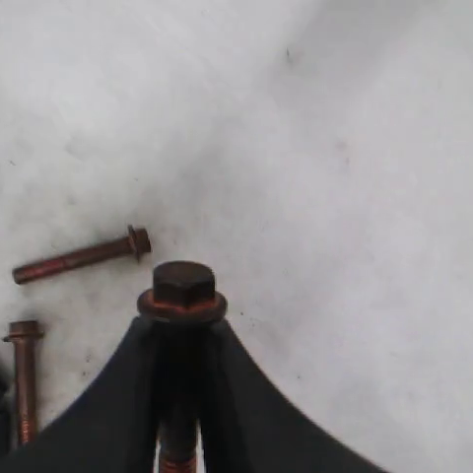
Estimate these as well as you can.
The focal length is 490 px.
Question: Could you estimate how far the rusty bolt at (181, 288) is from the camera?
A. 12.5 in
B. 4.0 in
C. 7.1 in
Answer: B

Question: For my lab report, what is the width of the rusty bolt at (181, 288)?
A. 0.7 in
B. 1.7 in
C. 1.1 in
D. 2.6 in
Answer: A

